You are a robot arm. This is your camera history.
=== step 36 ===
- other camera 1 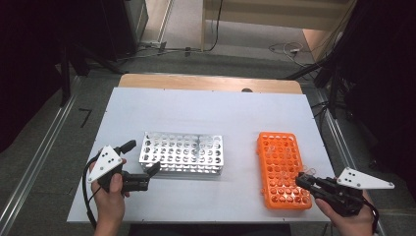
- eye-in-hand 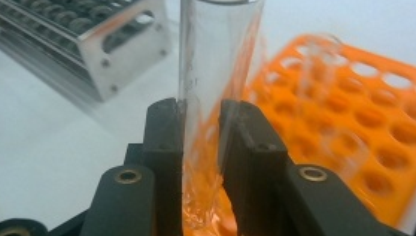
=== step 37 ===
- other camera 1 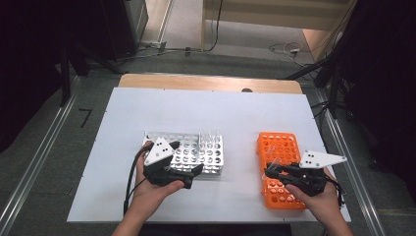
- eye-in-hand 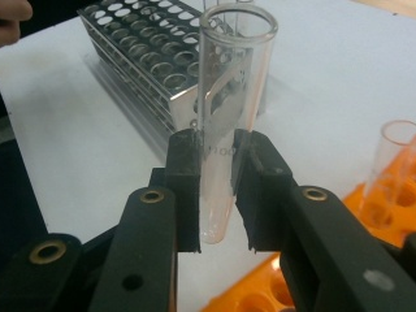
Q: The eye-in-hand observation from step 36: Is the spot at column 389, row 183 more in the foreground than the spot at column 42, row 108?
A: yep
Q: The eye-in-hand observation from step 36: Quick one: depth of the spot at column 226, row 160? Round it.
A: around 0.09 m
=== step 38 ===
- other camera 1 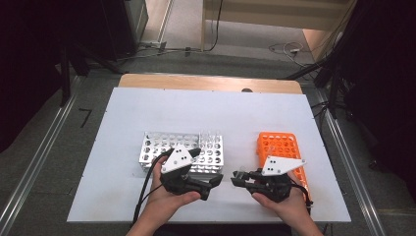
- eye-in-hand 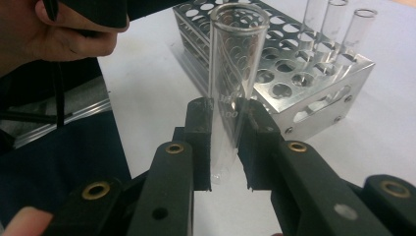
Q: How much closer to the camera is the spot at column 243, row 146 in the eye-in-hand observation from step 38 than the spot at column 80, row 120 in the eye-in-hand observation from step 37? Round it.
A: 0.24 m
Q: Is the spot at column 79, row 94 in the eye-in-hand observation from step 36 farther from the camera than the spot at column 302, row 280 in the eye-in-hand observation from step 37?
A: yep
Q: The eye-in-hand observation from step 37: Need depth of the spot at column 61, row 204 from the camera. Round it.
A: around 0.25 m
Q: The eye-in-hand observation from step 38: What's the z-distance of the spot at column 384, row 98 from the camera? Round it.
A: around 0.24 m
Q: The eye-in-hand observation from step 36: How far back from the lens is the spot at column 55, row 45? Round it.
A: around 0.31 m
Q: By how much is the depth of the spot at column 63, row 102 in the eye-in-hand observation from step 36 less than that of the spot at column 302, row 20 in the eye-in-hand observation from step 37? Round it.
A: 0.09 m
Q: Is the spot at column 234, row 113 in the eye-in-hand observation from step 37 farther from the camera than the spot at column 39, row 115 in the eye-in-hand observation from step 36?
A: nope
